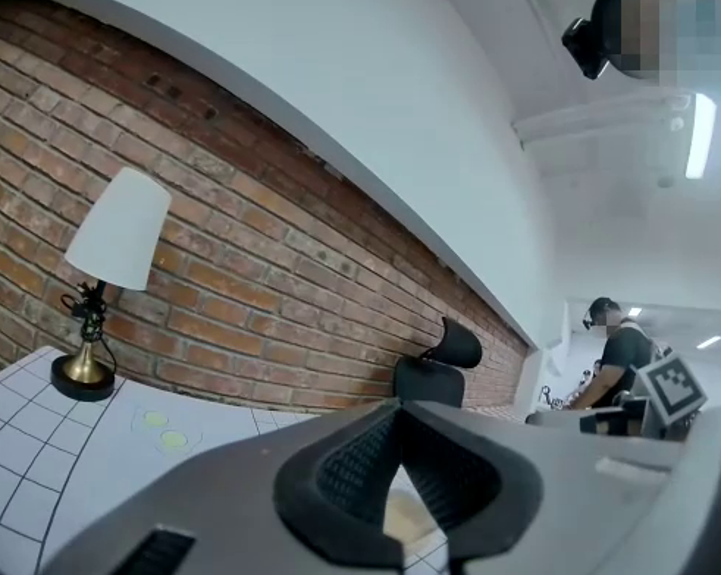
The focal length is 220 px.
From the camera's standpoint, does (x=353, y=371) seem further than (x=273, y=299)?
Yes

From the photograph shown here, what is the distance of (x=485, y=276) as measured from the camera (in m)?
0.955

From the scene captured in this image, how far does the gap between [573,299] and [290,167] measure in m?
3.088

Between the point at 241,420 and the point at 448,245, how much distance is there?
81.4 centimetres

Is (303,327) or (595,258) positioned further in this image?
(595,258)

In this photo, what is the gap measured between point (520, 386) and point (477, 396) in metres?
1.161

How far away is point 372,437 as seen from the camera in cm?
8.1

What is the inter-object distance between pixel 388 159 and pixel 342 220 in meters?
0.225

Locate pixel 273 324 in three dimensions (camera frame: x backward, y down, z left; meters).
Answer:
(-0.569, 0.097, 0.228)

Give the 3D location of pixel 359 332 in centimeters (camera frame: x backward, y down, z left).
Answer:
(-72.5, 14.8, 0.6)

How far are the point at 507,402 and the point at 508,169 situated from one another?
6.987ft

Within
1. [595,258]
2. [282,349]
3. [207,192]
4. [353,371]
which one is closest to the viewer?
[207,192]

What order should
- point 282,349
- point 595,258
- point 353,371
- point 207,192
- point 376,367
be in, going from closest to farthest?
point 207,192 < point 282,349 < point 353,371 < point 376,367 < point 595,258

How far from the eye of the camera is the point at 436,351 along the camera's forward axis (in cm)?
70.1

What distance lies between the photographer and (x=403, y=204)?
63.6cm

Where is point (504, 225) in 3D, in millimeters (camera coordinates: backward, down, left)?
(-1083, -366, -810)

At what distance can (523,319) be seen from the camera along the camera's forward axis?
1.403 metres

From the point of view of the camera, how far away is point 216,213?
47.6cm

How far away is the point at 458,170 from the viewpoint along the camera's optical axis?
0.793 metres

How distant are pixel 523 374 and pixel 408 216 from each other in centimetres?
239.5

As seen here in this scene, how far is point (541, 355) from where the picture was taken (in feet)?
6.294

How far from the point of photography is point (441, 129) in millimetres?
717
